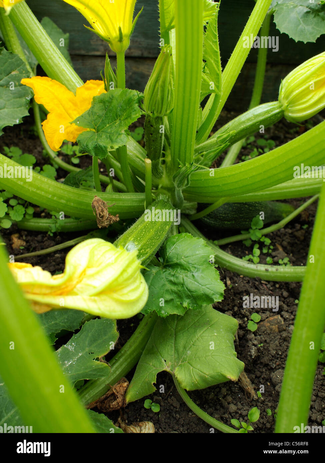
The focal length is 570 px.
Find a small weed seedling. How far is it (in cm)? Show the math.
Position in the image: (257, 238)
Edge pixels: (254, 217), (258, 262)
Size in pixels = sqrt((258 - 254)^2 + (262 - 217)^2) = 45 px
True size: about 7.0 cm
Distance = focal length * true size / size in pixels = 570 * 7.0 / 45 = 88.7 cm
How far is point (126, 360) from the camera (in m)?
0.710
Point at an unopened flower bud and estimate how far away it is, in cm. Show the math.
Position in the image: (160, 85)
Edge pixels: (156, 116), (168, 45)
Size in pixels = sqrt((168 - 156)^2 + (116 - 45)^2) = 72 px
True size: about 8.4 cm
Distance = focal length * true size / size in pixels = 570 * 8.4 / 72 = 66.5 cm
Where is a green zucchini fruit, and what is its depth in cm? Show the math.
Position in the image: (243, 215)
Edge pixels: (197, 220), (293, 208)
Size in pixels = sqrt((293 - 197)^2 + (220 - 208)^2) = 97 px
True size: about 14.8 cm
Distance = focal length * true size / size in pixels = 570 * 14.8 / 97 = 87.0 cm
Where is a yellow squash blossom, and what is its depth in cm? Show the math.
Position in the image: (87, 282)
Edge pixels: (18, 282), (144, 281)
Size in pixels = sqrt((144 - 18)^2 + (282 - 281)^2) = 126 px
True size: about 11.9 cm
Distance = focal length * true size / size in pixels = 570 * 11.9 / 126 = 53.8 cm
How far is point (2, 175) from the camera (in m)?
0.684
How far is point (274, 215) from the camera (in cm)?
89.3
